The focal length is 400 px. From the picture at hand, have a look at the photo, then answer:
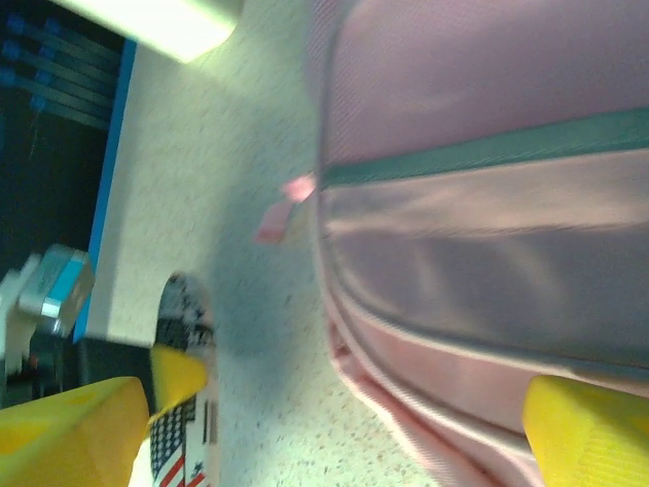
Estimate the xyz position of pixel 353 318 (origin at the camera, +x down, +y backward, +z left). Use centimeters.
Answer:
(3.1, -16.6, -1.2)

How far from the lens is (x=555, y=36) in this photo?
0.375 feet

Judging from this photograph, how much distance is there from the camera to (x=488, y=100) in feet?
0.41

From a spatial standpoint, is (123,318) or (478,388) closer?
(478,388)

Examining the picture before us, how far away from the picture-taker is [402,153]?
0.14 metres

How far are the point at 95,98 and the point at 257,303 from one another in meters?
0.50

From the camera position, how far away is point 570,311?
0.324 feet

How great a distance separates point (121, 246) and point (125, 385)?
0.50 metres

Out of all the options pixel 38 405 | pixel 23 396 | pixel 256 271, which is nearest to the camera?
pixel 38 405

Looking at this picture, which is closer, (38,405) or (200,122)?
(38,405)

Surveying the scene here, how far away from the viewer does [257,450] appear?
0.32 m

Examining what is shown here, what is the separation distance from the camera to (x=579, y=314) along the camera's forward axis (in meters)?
0.10

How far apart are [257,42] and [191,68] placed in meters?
0.12

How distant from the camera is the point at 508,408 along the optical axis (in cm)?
12.2

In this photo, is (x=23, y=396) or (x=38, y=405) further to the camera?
(x=23, y=396)

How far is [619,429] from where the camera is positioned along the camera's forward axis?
0.06 metres

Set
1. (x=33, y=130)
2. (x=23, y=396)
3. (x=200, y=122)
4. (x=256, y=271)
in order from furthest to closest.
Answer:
(x=33, y=130) > (x=200, y=122) > (x=256, y=271) > (x=23, y=396)

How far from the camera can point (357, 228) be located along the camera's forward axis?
14.3cm

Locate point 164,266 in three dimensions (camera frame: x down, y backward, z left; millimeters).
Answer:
(26, -454, 181)

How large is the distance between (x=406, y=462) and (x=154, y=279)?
34.5cm

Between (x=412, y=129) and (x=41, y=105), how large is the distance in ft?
2.10

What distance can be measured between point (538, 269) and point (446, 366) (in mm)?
49

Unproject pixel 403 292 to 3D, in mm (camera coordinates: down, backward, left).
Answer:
(16, -128, -25)
